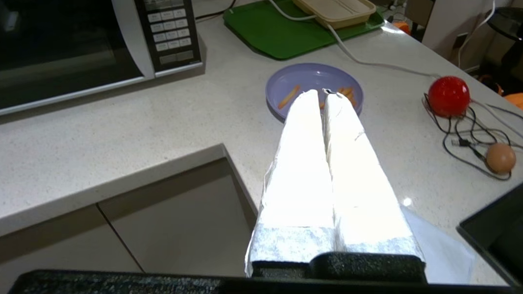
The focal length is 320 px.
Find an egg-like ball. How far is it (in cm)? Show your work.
Pixel: (501, 157)
Opposite edges: (495, 173), (505, 144)
Apparent size = sqrt((505 - 495)^2 + (173 - 144)^2) = 31 px
Physical size: about 5.5 cm
Depth = focal length * physical size / apparent size = 320 * 5.5 / 31 = 56.8 cm
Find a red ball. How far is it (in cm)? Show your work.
Pixel: (448, 95)
Opposite edges: (442, 76), (454, 117)
Apparent size = sqrt((454 - 442)^2 + (117 - 76)^2) = 43 px
Physical size: about 8.7 cm
Depth = focal length * physical size / apparent size = 320 * 8.7 / 43 = 64.7 cm
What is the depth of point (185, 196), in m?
0.587
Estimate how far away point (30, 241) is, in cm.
49.0
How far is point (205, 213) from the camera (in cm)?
65.6
